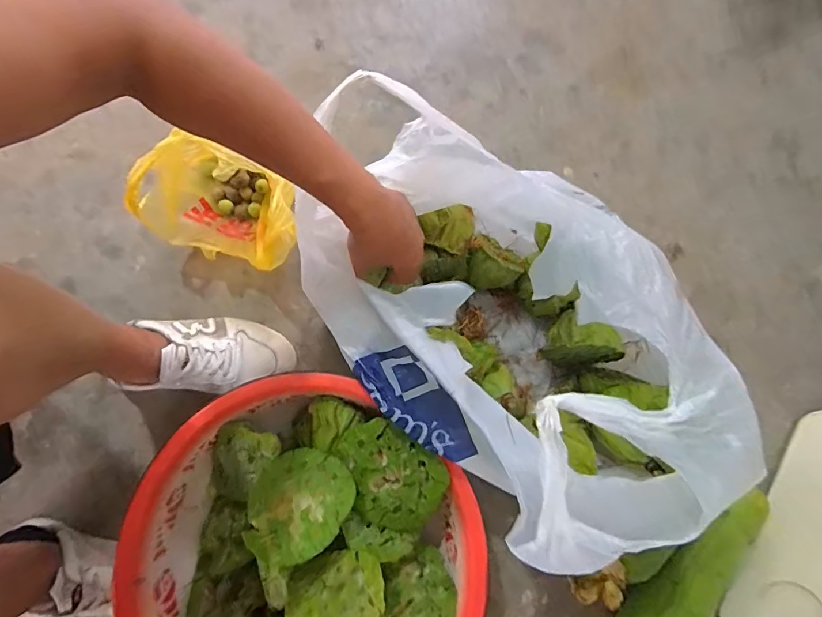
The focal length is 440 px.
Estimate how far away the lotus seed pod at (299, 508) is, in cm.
42.8
